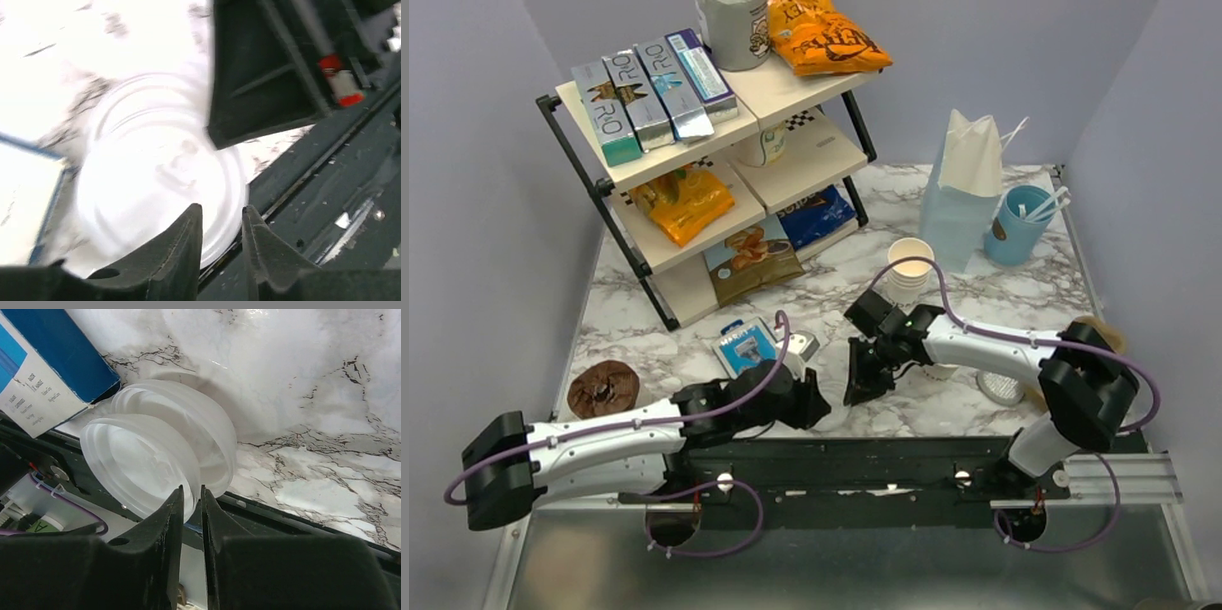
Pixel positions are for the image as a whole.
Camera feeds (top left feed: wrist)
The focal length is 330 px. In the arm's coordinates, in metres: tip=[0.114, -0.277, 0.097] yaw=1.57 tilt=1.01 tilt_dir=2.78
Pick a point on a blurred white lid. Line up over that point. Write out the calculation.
Blurred white lid: pixel (153, 183)
Going straight down, the gripper lands at: (171, 204)
Error right in the image ≈ -0.010 m
Error up in the image ≈ 0.013 m
Image right, in the arm's axes = (cos(yaw), sin(yaw)) = (cos(1.57), sin(1.57)) = (0.001, 1.000)
Image up, in the arm's axes = (-sin(yaw), cos(yaw)) = (-1.000, 0.001)
Move = error right × image right + error up × image up = -0.010 × (0.001, 1.000) + 0.013 × (-1.000, 0.001) = (-0.013, -0.010) m
Goal = tip + move = (0.114, -0.277) + (-0.013, -0.010) = (0.101, -0.287) m
Distance to move = √((-0.013)² + (-0.010)²) = 0.016 m
Lined up already (within 0.02 m)? 0.016 < 0.02, so yes
